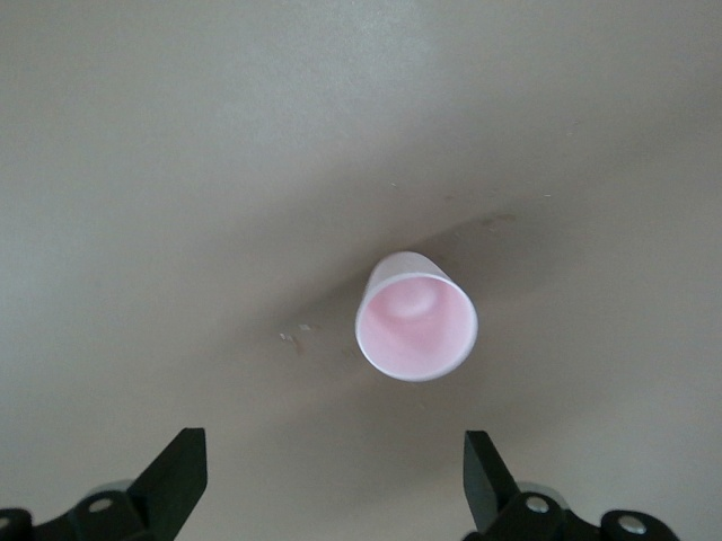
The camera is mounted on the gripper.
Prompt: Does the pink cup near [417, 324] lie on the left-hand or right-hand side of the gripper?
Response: Right, judging by the image.

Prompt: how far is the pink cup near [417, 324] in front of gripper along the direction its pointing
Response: Approximately 18.7 cm.

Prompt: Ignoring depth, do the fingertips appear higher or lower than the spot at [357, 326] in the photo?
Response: The fingertips are lower in the photo.

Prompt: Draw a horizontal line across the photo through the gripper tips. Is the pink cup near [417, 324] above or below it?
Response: In the photo, the pink cup near [417, 324] is above the gripper tips.

